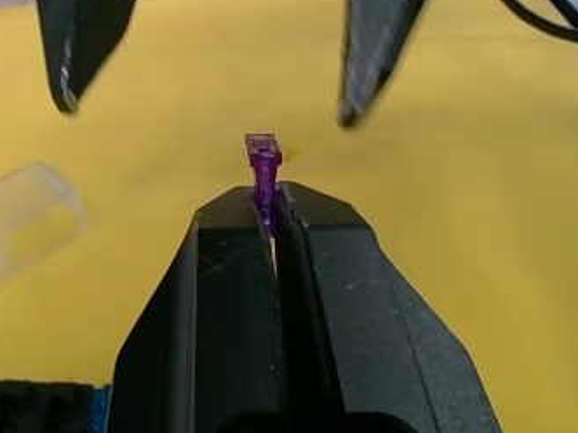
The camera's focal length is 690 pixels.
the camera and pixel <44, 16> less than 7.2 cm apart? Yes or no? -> No
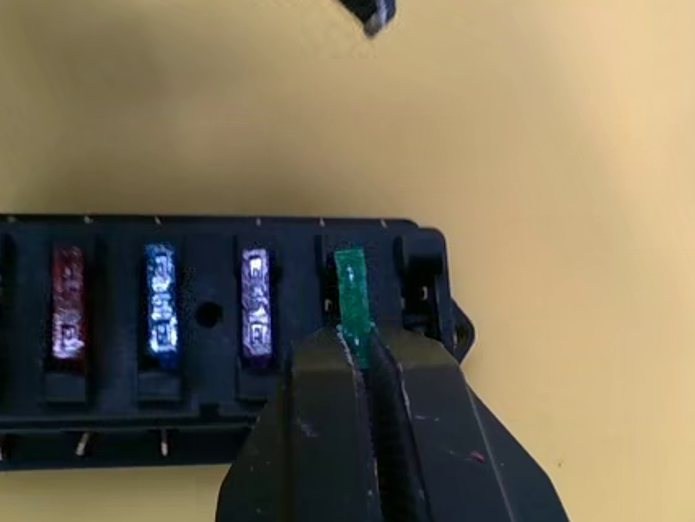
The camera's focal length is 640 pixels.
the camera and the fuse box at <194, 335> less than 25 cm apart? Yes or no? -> Yes
